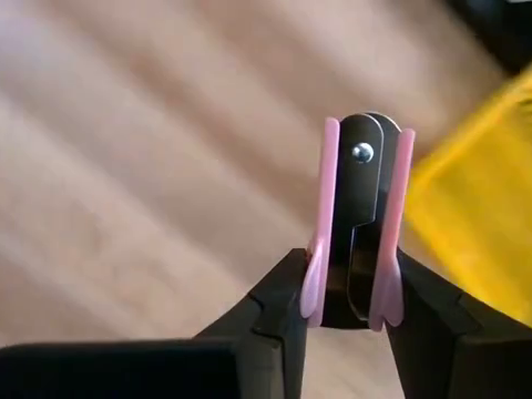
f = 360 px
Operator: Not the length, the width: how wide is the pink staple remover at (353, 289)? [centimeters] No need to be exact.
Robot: 2 cm
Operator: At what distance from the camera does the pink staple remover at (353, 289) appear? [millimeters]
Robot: 96 mm
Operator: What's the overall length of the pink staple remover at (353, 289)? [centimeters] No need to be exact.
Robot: 6 cm
